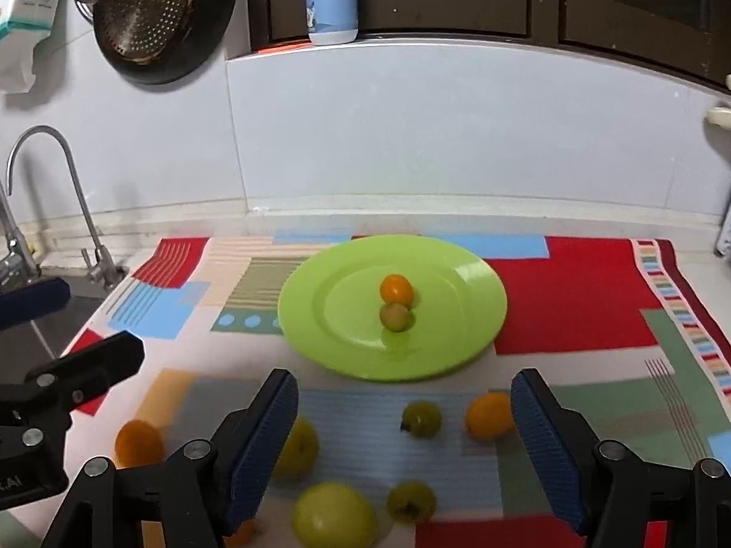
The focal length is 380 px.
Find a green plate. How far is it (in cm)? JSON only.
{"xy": [459, 346], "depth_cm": 30.7}
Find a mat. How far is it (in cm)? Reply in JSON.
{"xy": [582, 315], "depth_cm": 35.4}
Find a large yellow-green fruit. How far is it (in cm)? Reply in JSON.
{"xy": [333, 519], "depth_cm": 16.3}
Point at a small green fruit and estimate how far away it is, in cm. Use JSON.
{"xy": [396, 317], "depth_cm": 33.3}
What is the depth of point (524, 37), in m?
0.402
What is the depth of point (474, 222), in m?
0.459
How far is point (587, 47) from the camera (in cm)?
39.7
